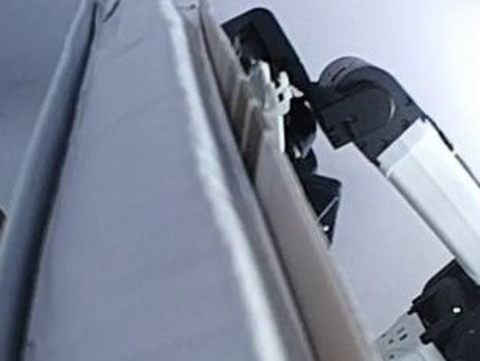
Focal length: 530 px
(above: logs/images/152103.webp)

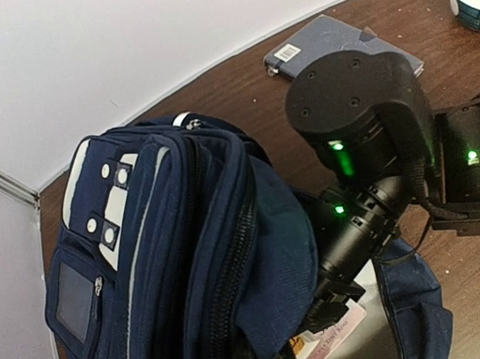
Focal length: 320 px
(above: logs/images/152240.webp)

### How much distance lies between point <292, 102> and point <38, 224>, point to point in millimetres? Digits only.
633

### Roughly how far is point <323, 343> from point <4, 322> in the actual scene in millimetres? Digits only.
516

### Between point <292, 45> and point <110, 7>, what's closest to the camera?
point <110, 7>

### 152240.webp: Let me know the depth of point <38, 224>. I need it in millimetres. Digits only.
578

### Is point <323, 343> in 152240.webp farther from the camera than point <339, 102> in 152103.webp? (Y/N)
N

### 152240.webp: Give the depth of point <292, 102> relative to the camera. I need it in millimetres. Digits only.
157

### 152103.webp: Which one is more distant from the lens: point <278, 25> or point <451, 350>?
point <451, 350>

